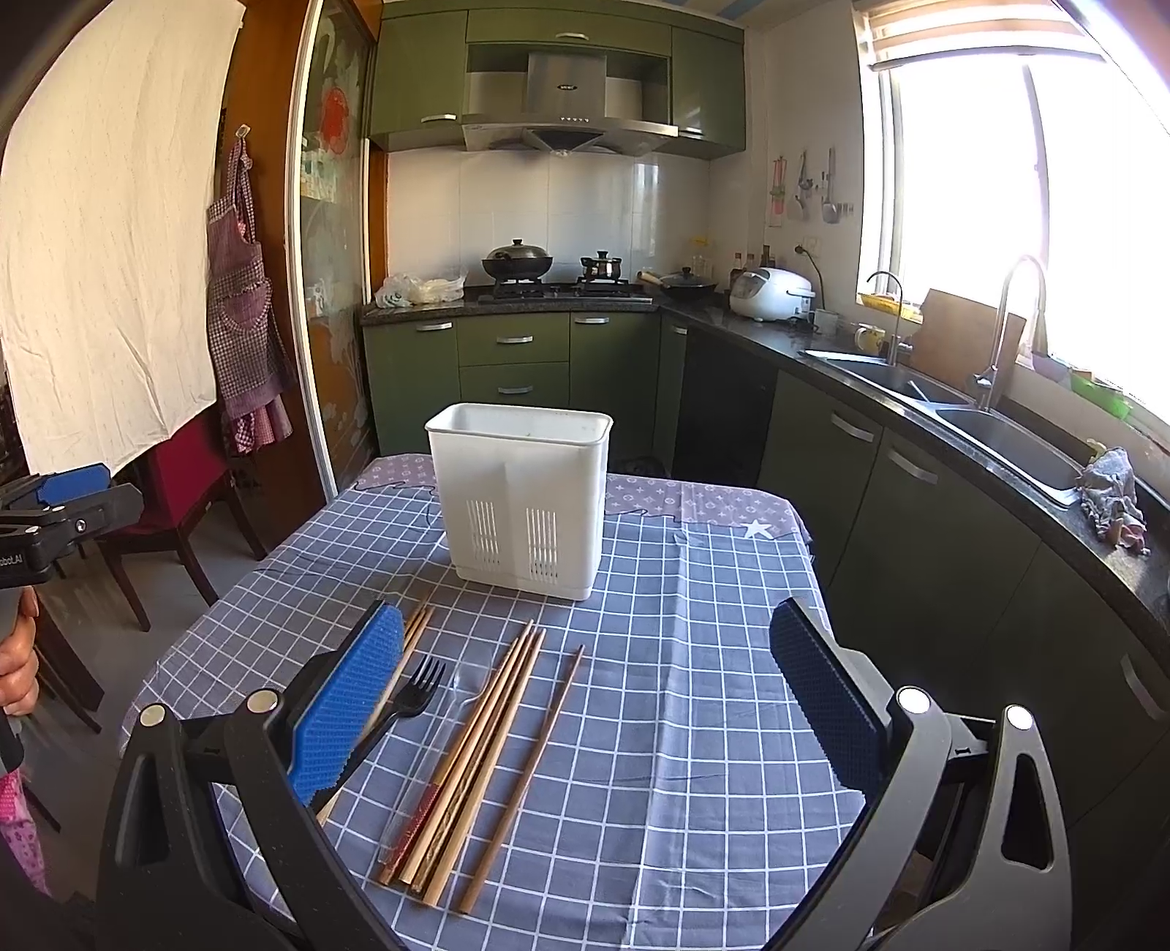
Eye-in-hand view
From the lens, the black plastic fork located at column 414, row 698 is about 293 millimeters away.
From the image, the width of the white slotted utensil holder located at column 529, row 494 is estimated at 141 millimeters.
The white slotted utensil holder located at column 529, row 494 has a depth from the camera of 348 millimeters.
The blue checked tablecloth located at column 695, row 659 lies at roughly 337 millimeters from the camera.
